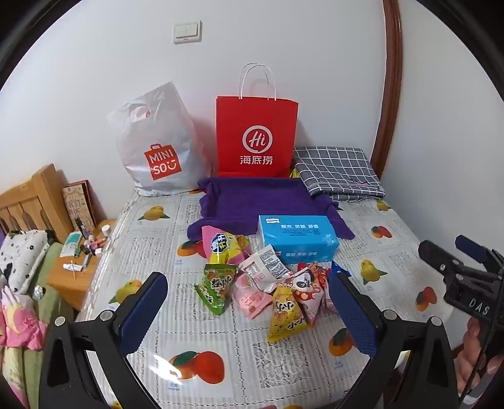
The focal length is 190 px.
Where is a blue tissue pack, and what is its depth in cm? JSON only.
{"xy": [298, 239], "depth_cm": 34.9}
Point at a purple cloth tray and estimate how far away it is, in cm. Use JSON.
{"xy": [233, 203], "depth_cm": 52.1}
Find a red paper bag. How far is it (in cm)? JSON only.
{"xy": [256, 130], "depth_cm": 49.2}
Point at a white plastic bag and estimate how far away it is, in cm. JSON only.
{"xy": [160, 148], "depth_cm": 44.8}
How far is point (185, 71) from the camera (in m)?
0.46
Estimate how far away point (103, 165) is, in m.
0.58
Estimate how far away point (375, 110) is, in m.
0.60
